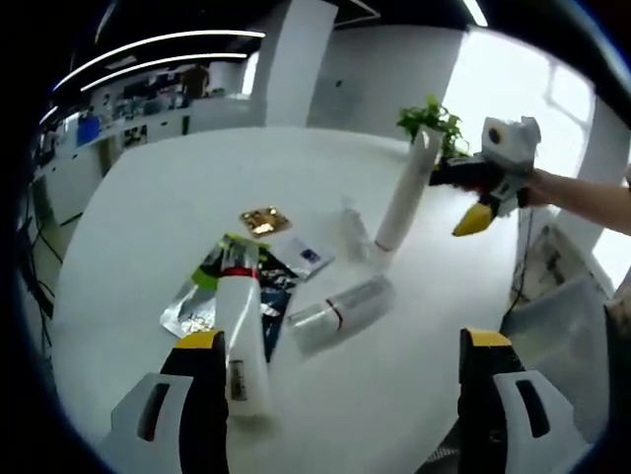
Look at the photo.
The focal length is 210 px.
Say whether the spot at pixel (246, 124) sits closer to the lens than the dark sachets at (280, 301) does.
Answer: No
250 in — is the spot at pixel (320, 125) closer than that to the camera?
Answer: Yes
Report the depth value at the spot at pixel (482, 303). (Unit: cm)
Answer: 26.4 cm
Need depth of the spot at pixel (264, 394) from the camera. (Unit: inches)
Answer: 4.2 in
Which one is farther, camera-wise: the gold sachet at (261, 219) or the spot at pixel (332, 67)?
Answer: The spot at pixel (332, 67)
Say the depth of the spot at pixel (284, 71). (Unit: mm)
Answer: 1856 mm
